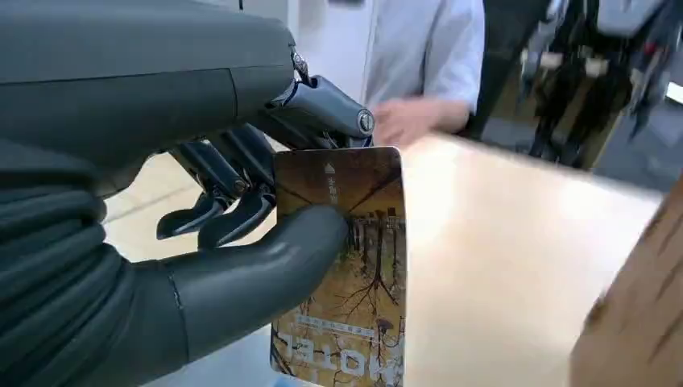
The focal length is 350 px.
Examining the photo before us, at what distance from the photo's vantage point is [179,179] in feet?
1.277

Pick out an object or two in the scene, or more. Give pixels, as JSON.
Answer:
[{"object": "card", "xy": [342, 265]}]

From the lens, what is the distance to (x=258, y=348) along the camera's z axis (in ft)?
0.706

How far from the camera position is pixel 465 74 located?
636 mm

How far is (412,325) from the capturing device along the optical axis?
0.242 metres
